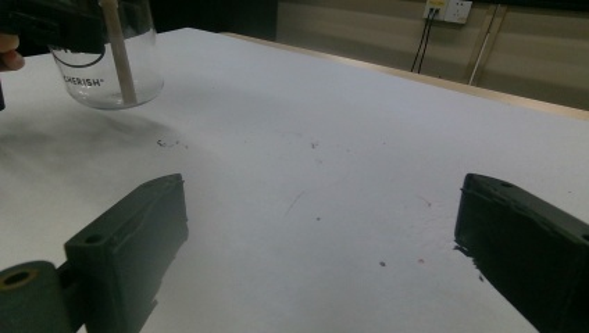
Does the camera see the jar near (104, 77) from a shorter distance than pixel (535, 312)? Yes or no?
No
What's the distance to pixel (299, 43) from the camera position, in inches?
Pixel (299, 43) sits about 65.4 inches away.
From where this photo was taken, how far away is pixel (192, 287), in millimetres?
It's roughly 150 millimetres from the lens.
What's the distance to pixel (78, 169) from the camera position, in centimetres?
That's 22.7 centimetres.
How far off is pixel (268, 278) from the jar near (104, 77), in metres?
Straight line: 0.181 metres.
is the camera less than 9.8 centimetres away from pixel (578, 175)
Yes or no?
No
